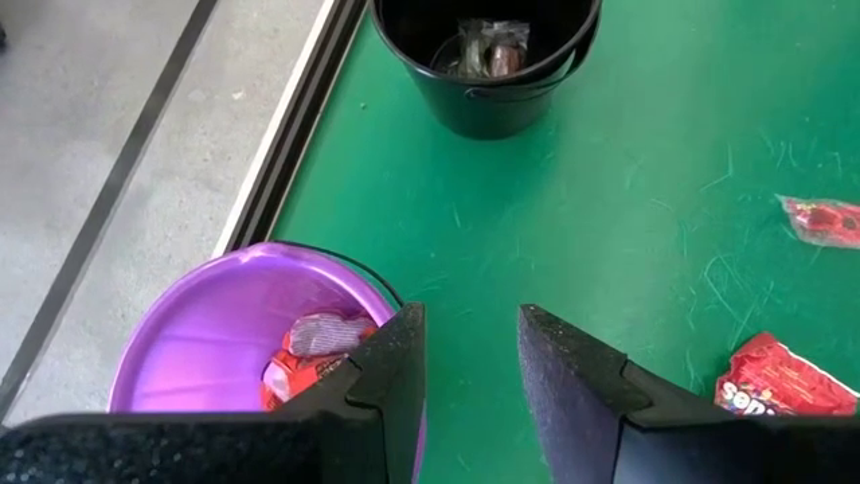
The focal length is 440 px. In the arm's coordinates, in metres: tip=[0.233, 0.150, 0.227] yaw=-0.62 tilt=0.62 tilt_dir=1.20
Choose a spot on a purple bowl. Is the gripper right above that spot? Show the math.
Purple bowl: at (217, 330)
Where the gripper would land: (503, 346)
Gap right in the image ≈ -0.173 m
Gap up in the image ≈ 0.009 m
Image right, in the arm's axes = (cos(yaw), sin(yaw)) = (cos(-0.62), sin(-0.62)) = (0.814, -0.581)
Image up, in the arm's axes = (-sin(yaw), cos(yaw)) = (0.581, 0.814)
Move = gap right × image right + gap up × image up = -0.173 × (0.814, -0.581) + 0.009 × (0.581, 0.814) = (-0.136, 0.108) m
Goal = tip + move = (0.233, 0.150) + (-0.136, 0.108) = (0.097, 0.258) m
Distance to move = √((-0.136)² + 0.108²) = 0.174 m
Lined up (within 0.02 m)? 0.174 ≥ 0.02, so no
